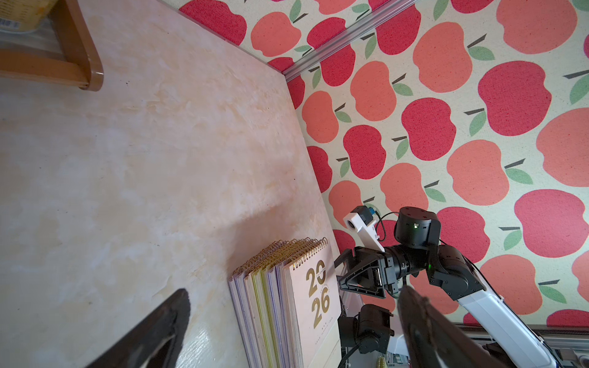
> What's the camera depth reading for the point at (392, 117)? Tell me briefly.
About 27 inches.
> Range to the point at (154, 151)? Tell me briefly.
Looks like 11 inches.
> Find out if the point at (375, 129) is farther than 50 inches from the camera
no
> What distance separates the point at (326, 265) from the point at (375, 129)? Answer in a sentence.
The distance is about 21 inches.
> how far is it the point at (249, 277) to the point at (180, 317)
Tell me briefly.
Around 9 inches.
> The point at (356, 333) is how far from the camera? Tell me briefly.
Depth: 20 inches.
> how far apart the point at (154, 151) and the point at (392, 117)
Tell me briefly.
Roughly 27 inches.
